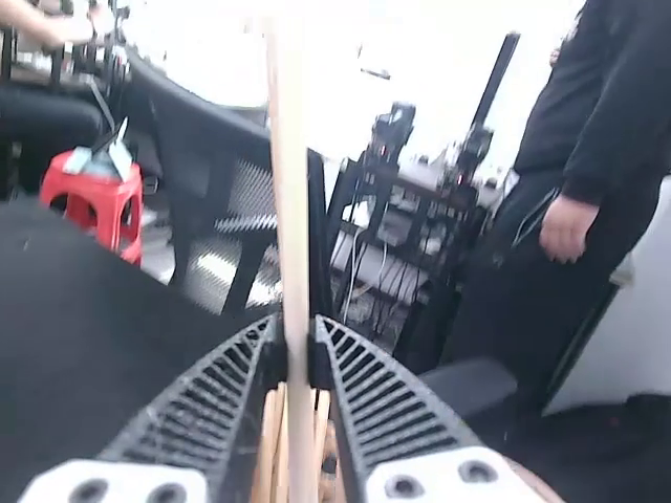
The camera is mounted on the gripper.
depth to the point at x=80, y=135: 1.315 metres.
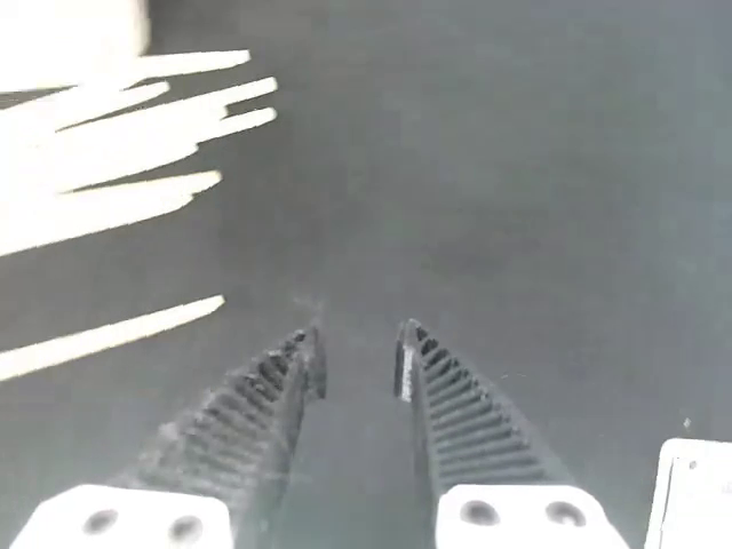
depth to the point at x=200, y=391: 0.220 metres.
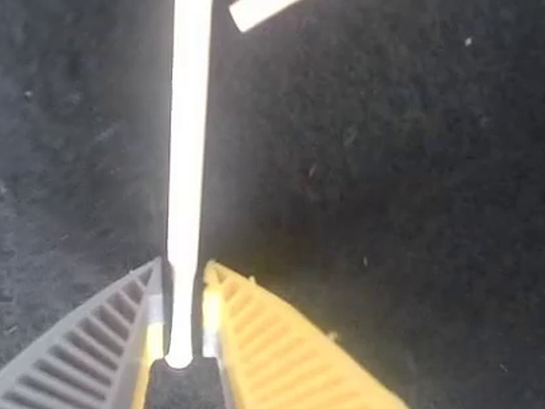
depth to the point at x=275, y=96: 0.113 metres.
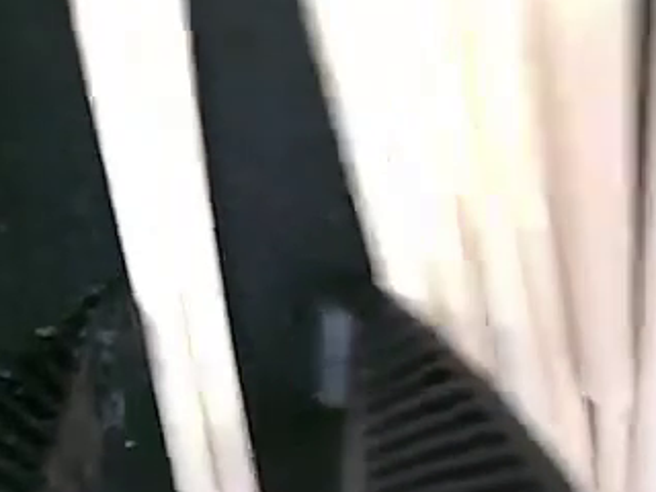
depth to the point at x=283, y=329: 0.118 metres.
